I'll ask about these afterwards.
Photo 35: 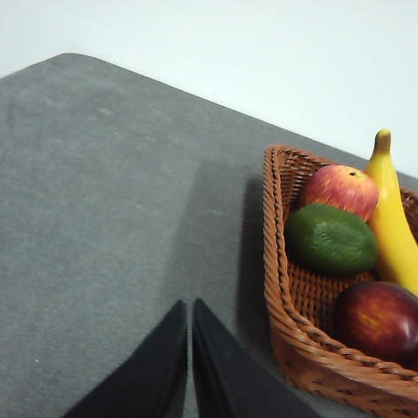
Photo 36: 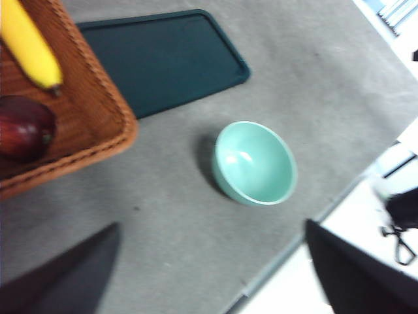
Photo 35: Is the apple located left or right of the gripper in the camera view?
right
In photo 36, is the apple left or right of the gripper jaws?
left
